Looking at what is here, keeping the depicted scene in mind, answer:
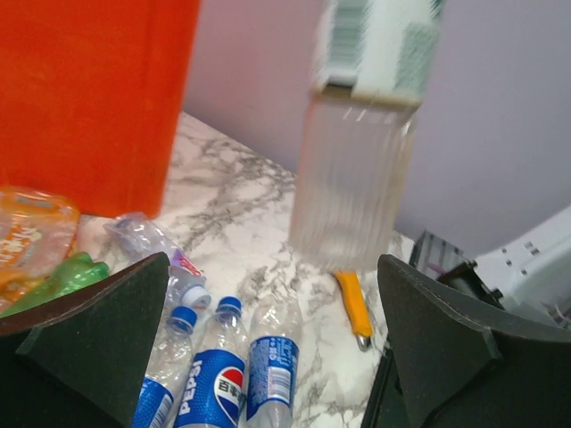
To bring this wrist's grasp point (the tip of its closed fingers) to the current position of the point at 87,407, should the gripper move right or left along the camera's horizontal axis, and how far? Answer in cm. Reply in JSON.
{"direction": "left", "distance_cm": 4.5}

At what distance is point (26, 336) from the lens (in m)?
0.069

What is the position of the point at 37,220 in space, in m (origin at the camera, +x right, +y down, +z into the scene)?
(-0.294, 0.003, 0.404)

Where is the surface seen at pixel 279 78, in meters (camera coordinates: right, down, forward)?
(-0.019, -0.301, 0.748)

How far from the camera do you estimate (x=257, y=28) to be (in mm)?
721

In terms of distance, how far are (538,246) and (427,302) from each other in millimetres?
395

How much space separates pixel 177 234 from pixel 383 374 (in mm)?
354

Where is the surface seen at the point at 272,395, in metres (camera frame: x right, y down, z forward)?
(-0.015, 0.166, 0.326)

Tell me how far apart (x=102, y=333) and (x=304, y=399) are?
1.179 feet

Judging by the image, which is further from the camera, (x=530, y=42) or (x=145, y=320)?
(x=530, y=42)

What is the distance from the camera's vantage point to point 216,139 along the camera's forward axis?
2.608ft

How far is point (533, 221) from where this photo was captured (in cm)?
66.7

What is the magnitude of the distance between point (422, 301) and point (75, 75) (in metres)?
0.424

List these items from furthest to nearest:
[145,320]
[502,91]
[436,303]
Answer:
[502,91] > [145,320] > [436,303]

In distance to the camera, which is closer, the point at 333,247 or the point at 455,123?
the point at 333,247

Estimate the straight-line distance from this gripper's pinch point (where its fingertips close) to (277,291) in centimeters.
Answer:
37.4

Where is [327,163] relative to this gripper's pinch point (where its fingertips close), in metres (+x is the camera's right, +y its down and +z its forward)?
(0.024, -0.043, 0.007)

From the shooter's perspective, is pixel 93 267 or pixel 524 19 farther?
pixel 524 19

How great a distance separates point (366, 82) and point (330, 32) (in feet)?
0.083

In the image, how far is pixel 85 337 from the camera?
0.088 meters

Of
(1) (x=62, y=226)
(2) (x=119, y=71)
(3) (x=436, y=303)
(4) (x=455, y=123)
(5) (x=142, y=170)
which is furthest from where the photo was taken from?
(4) (x=455, y=123)

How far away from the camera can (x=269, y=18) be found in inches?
27.67

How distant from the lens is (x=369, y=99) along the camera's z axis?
5.55 inches

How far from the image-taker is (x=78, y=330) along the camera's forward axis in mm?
85

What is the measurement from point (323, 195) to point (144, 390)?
25.2cm

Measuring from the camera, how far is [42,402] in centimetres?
7.3

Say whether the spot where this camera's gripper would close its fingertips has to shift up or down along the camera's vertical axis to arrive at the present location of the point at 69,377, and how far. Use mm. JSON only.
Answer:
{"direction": "down", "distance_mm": 19}
